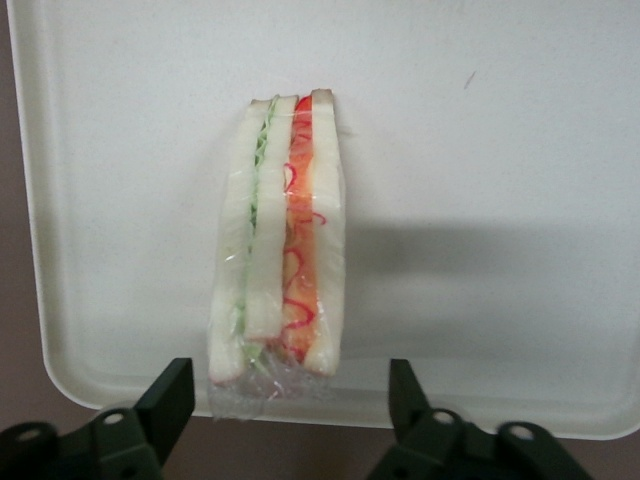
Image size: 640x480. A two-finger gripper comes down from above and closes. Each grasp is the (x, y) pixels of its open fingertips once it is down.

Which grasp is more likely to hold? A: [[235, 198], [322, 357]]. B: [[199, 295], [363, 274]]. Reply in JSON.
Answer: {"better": "B", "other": "slips"}

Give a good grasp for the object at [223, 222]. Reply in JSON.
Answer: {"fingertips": [[189, 284], [373, 278]]}

